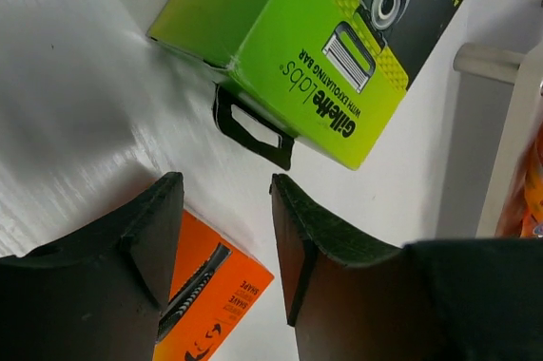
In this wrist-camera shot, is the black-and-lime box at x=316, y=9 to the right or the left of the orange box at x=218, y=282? right
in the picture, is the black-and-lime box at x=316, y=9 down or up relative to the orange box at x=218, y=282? up
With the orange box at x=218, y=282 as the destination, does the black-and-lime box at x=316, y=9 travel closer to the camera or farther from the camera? farther
